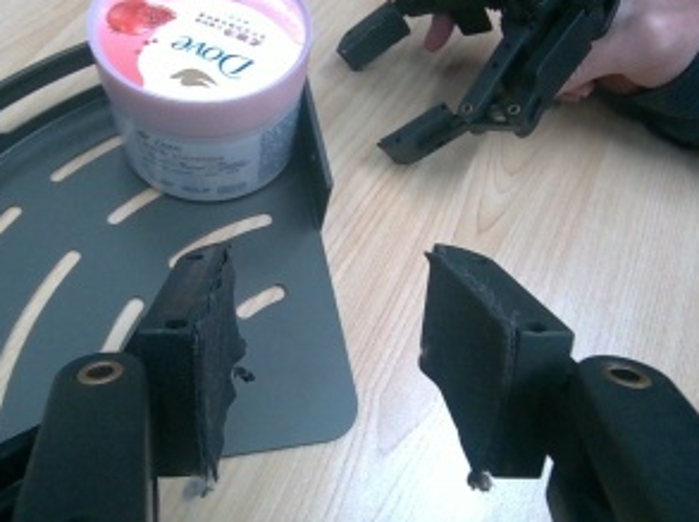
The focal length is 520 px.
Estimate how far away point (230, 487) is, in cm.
20.6
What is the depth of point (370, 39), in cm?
29.9
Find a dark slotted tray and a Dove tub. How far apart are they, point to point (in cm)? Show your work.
Dark slotted tray: at (15, 215), depth ≈ 25.3 cm
Dove tub: at (201, 44), depth ≈ 21.6 cm
Difference across the image ≈ 11.8 cm
Depth difference = 25.3 − 21.6 = 3.7 cm
Total distance = √(difference across the image² + depth difference²) = √(11.8² + 3.7²) = 12.4 cm
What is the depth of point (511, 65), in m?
0.246
